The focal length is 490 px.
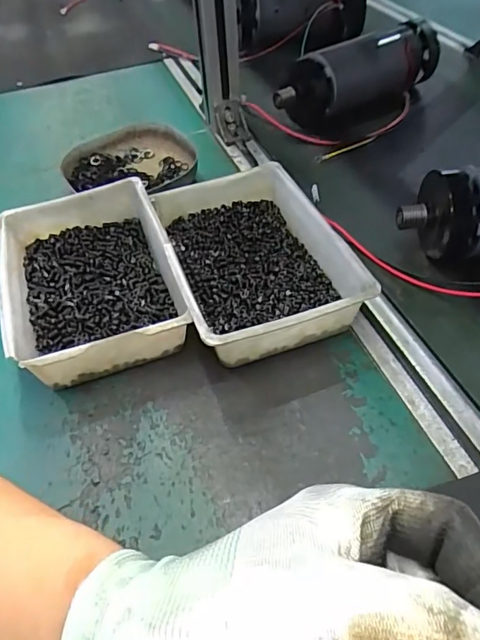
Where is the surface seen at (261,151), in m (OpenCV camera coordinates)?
(0.026, -0.204, 0.587)

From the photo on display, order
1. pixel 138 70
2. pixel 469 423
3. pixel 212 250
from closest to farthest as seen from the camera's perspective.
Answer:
pixel 469 423, pixel 212 250, pixel 138 70

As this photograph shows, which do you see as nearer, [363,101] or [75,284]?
[75,284]

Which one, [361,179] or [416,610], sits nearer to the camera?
[416,610]

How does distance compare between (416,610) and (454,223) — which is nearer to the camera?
(416,610)

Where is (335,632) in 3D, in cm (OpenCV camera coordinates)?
(2.5, 8.1, 12.7)

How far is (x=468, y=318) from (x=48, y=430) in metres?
0.35

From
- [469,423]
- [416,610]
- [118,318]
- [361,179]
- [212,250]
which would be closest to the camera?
[416,610]

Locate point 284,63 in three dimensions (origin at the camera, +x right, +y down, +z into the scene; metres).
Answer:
(0.066, -0.382, 0.718)

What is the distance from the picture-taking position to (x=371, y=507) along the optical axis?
0.557ft

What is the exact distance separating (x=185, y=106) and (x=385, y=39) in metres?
0.28

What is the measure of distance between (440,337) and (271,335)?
14.7cm

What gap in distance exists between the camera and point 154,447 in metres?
0.35

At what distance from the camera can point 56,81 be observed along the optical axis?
0.77 metres

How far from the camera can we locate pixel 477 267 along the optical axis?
45.1cm

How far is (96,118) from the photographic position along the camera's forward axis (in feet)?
2.19

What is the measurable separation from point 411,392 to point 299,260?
0.15 metres

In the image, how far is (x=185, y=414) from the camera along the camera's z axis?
362 mm

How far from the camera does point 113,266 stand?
45.6 centimetres

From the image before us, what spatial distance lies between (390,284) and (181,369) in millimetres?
197

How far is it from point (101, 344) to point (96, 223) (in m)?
0.18

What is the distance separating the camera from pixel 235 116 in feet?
1.99

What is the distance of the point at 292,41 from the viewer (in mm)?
722
